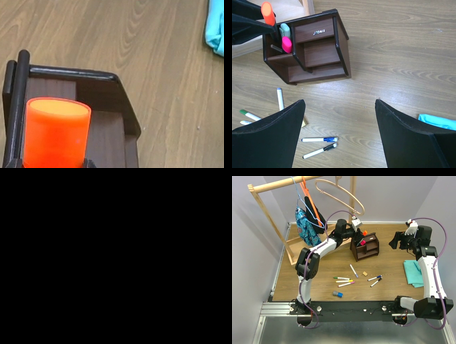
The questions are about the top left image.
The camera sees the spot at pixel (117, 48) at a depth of 467 millimetres.
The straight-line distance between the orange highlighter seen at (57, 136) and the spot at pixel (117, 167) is 151 millimetres.
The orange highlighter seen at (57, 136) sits 119 millimetres from the camera.
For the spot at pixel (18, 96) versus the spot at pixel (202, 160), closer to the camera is the spot at pixel (18, 96).
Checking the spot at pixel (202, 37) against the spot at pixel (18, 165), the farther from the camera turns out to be the spot at pixel (202, 37).
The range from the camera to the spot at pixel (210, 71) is 470 millimetres.
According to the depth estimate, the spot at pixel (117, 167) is 259 millimetres from the camera.
